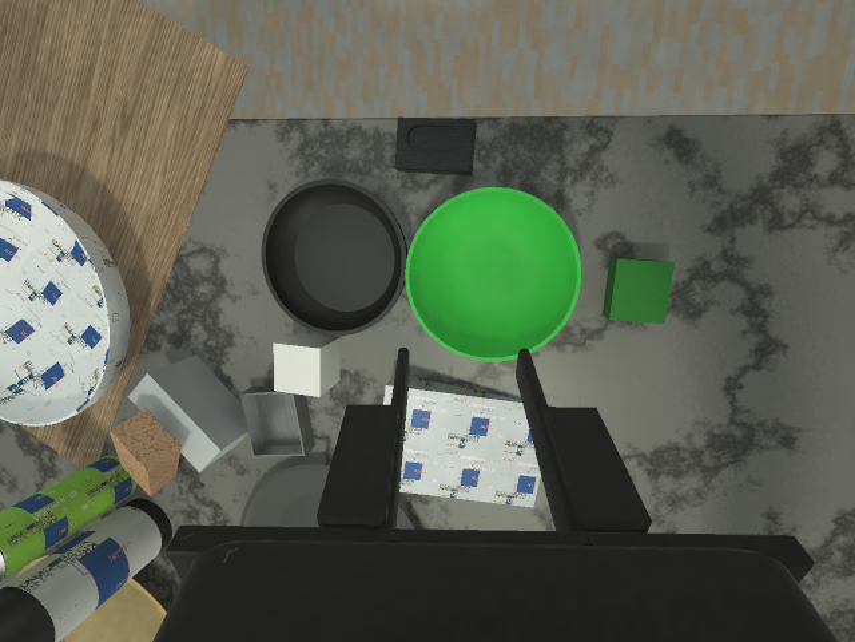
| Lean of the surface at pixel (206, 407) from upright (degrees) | 0 |
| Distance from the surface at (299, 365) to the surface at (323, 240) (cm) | 11 |
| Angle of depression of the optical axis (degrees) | 74 |
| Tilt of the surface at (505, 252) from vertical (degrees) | 90 |
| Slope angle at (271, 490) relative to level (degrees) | 21 |
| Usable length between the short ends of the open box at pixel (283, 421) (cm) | 6 |
